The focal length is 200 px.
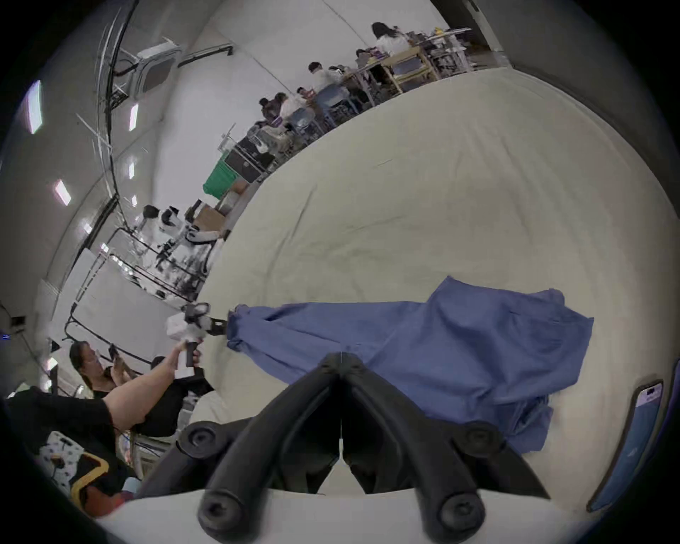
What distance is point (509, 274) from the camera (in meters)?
0.191

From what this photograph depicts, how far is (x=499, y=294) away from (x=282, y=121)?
178.64 inches

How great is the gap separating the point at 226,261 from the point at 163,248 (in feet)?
5.773

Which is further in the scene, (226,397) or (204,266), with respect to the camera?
(204,266)

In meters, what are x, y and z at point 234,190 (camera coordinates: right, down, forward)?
(-4.028, -3.144, 6.645)

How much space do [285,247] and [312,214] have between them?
126 mm

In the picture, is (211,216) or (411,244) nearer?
(411,244)

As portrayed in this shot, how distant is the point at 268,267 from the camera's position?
596 mm

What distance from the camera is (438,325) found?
0.720ft

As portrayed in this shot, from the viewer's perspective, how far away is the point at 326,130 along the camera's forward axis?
3.269m

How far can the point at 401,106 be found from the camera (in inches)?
26.60

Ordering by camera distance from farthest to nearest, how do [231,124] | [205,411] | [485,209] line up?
1. [231,124]
2. [205,411]
3. [485,209]

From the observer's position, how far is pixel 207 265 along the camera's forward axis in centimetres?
235.6

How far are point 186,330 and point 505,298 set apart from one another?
679 mm

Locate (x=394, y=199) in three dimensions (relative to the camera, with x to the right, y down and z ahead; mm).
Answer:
(113, -151, 392)

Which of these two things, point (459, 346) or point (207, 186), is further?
point (207, 186)

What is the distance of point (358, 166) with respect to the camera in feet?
1.873

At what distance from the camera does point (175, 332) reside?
1.415ft

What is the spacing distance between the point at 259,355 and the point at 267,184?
139.4 centimetres

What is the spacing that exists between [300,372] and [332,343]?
8.2 centimetres

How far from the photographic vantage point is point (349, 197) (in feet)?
1.657

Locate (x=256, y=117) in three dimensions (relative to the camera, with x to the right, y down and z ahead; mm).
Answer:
(-2729, -5092, 4991)

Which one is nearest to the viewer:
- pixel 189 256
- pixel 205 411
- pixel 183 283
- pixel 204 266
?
pixel 205 411
